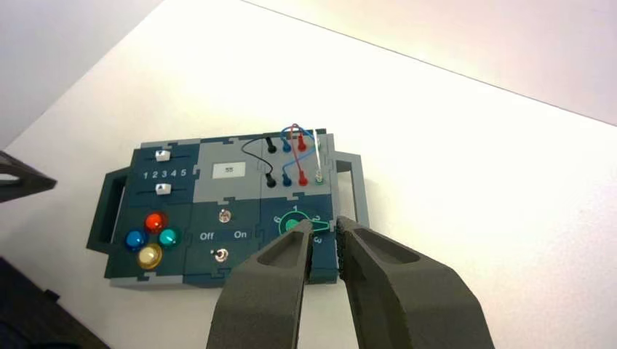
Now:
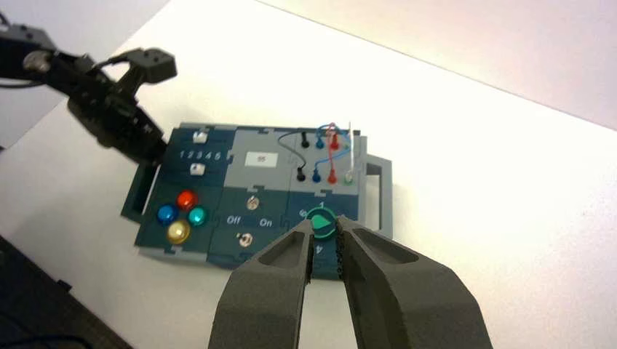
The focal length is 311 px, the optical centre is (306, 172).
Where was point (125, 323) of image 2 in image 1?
[116, 334]
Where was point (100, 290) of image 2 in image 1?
[90, 300]
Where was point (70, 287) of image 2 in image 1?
[58, 297]
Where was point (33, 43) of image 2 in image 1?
moved
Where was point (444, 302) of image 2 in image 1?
on the gripper
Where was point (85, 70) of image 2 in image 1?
moved
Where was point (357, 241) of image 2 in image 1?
on the gripper
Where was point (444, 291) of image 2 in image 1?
on the gripper
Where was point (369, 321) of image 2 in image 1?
on the gripper
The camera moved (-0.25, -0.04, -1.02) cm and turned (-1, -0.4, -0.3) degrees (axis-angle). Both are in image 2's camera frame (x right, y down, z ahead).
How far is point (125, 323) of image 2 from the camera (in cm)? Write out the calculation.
In image 1: (116, 334)
Lens distortion: small
With the camera's turn undone = (116, 334) rotated by (1, 0.4, 0.3) degrees = (120, 326)
Disparity in x = 120 - 125 = -5 px, too small to triangulate
Depth by eye ~ 47.3 cm
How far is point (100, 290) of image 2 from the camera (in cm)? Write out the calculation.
In image 1: (90, 300)
Lens distortion: small
With the camera's turn undone = (90, 300) rotated by (1, 0.4, 0.3) degrees = (94, 292)
Disparity in x = 94 - 100 = -6 px, too small to triangulate
Depth by eye ~ 49.7 cm
